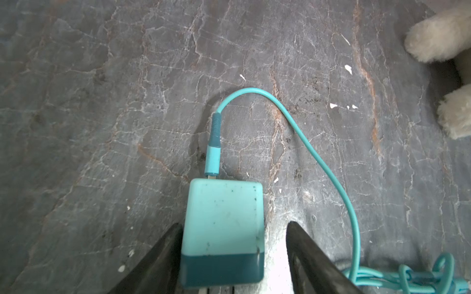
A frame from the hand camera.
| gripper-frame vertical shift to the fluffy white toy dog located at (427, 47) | Up 9.1 cm. |
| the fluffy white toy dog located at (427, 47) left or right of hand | Right. |
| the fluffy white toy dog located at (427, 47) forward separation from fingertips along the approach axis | 14.0 cm. |
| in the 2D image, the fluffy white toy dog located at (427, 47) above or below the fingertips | Above. |
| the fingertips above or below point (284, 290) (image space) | Above. |
